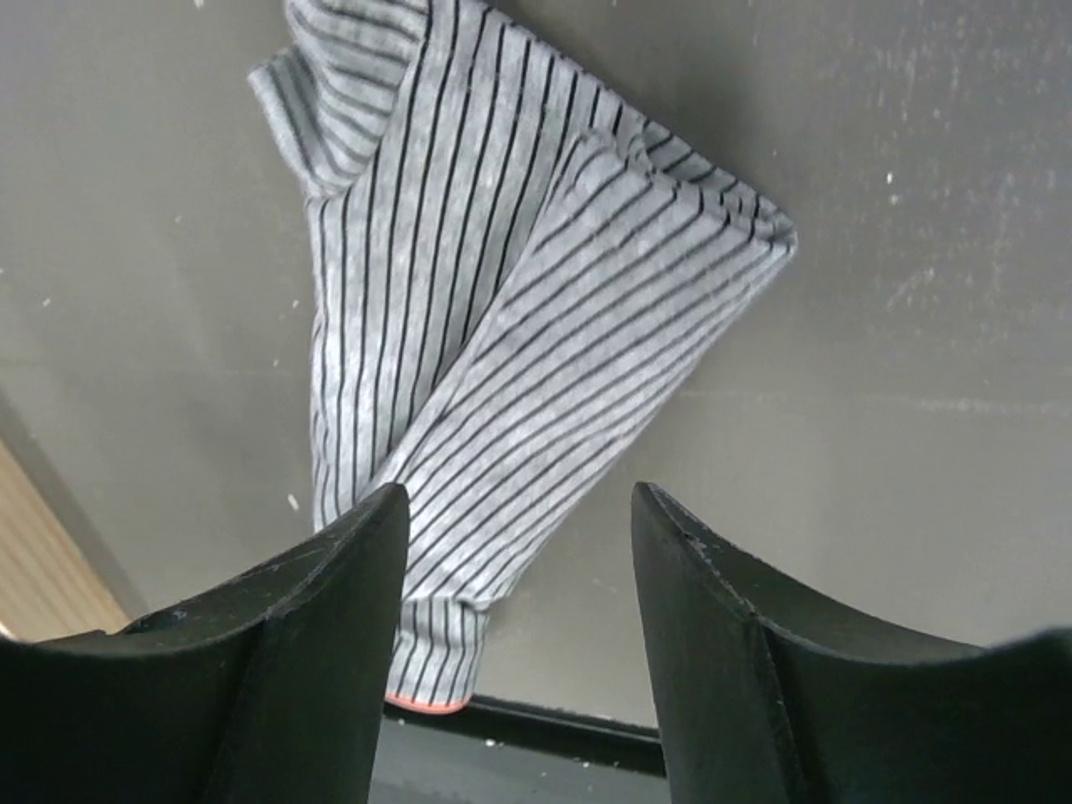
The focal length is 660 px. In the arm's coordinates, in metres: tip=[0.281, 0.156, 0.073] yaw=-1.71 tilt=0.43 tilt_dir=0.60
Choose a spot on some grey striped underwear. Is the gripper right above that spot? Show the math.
Grey striped underwear: at (533, 260)
Going straight down, the gripper lands at: (571, 390)
Error right in the image: about -0.011 m
Error up in the image: about 0.038 m
Image right, in the arm's axes = (cos(yaw), sin(yaw)) = (cos(-1.71), sin(-1.71)) = (-0.139, -0.990)
Image up, in the arm's axes = (-sin(yaw), cos(yaw)) = (0.990, -0.139)
Move = error right * image right + error up * image up = -0.011 * (-0.139, -0.990) + 0.038 * (0.990, -0.139) = (0.039, 0.006) m
Goal = tip + move = (0.281, 0.156) + (0.039, 0.006) = (0.320, 0.162) m
Length of the move = sqrt(0.039^2 + 0.006^2) = 0.039 m
Lined up (within 0.02 m)? 0.039 >= 0.02, so no
